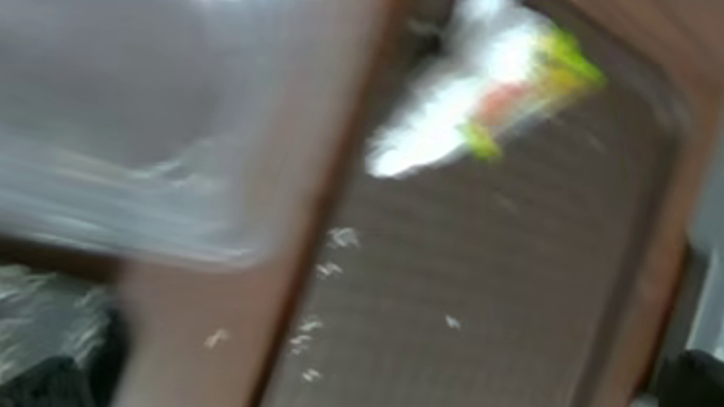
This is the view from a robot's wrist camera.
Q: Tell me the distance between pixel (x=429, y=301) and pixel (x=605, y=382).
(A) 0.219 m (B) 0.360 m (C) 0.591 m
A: A
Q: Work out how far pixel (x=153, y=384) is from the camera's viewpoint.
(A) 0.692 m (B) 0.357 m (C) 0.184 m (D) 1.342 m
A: B
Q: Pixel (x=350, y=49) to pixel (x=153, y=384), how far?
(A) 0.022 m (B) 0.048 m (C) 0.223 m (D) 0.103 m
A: C
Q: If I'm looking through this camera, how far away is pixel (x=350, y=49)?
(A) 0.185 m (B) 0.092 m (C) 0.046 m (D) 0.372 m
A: D
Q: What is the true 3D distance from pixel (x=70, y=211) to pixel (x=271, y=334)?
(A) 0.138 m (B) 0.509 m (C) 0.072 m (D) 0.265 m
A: A
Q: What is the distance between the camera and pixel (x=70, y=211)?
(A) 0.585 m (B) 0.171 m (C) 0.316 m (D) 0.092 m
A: C
